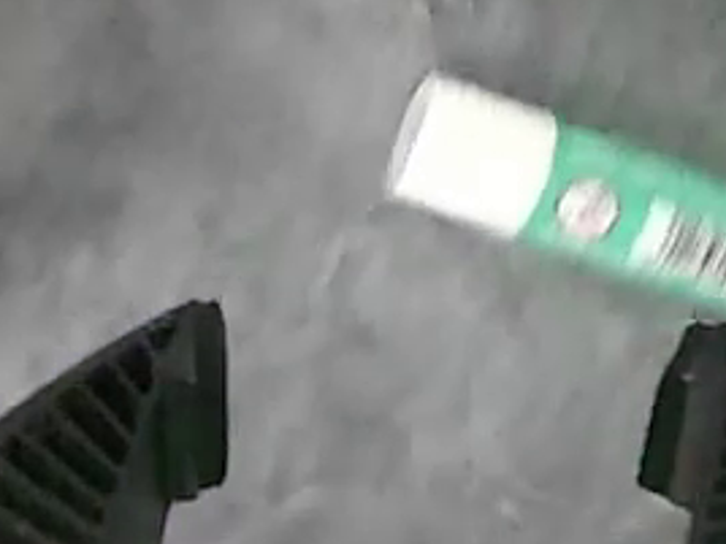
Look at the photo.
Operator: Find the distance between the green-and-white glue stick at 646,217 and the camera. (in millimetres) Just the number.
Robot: 203
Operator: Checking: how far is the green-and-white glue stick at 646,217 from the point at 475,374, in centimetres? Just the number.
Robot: 4.3
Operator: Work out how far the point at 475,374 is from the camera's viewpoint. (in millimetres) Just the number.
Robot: 223
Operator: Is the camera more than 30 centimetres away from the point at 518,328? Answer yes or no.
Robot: no
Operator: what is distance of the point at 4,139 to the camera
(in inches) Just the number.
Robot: 8.2
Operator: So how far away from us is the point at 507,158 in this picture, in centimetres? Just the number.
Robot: 19.9
